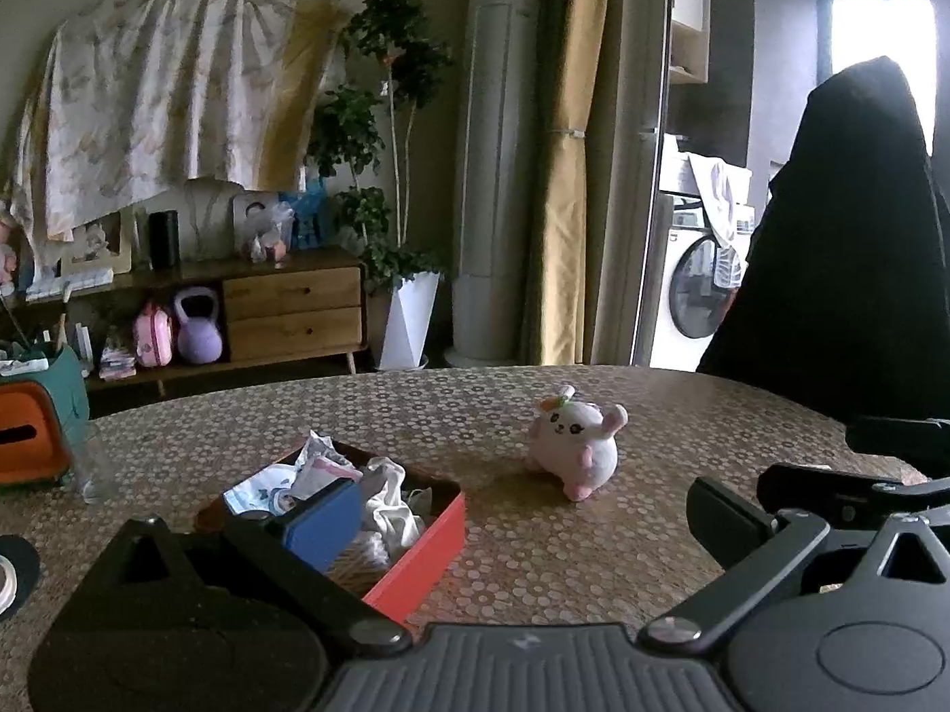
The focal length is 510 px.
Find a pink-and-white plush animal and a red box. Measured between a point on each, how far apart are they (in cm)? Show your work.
Pink-and-white plush animal: at (573, 446), depth ≈ 52.5 cm
Red box: at (407, 584), depth ≈ 35.7 cm
Difference in the image plane ≈ 16.2 cm
Depth difference = 52.5 - 35.7 = 16.8 cm
Total distance = sqrt(difference in the image plane^2 + depth difference^2) = sqrt(16.2^2 + 16.8^2) = 23.3 cm
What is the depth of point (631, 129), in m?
1.69
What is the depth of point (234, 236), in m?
1.70
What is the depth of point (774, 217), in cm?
98.4
